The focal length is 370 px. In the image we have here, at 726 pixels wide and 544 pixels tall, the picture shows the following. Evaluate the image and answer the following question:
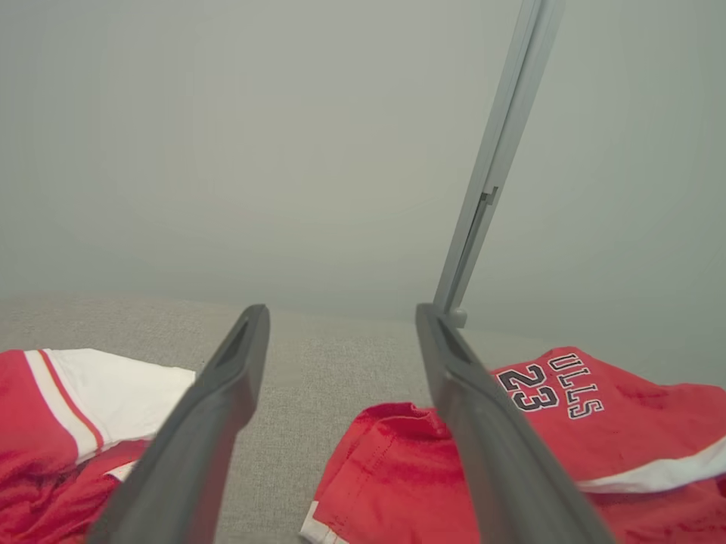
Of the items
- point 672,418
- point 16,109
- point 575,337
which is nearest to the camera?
point 672,418

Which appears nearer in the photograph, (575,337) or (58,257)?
(58,257)

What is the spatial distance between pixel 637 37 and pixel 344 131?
495 mm

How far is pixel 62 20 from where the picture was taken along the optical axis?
46.6 centimetres

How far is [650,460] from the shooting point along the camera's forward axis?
0.791ft

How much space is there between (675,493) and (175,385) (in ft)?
1.099

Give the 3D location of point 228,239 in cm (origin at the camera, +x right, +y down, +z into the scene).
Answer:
(-23.9, -5.6, 65.4)

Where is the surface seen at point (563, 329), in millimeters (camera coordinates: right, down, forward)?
(449, 130, 851)

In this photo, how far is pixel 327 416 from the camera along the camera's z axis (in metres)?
0.291

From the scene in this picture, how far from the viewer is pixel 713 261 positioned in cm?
79.7

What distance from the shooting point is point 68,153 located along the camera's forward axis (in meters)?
0.549

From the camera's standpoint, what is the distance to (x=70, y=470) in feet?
0.609

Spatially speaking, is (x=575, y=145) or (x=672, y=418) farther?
(x=575, y=145)

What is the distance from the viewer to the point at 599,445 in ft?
0.804

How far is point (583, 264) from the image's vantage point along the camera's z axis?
77.6 cm

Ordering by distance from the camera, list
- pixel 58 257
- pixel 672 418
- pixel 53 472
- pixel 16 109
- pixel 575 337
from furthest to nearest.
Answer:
1. pixel 575 337
2. pixel 58 257
3. pixel 16 109
4. pixel 672 418
5. pixel 53 472

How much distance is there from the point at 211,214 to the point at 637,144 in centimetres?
76.6

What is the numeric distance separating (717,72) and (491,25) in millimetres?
418

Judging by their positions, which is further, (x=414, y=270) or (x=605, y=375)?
(x=414, y=270)

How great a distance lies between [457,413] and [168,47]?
2.051 feet

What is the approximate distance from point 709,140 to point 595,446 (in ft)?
2.431

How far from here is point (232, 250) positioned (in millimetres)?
665

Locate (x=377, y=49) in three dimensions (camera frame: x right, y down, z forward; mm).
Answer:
(22, -334, 550)
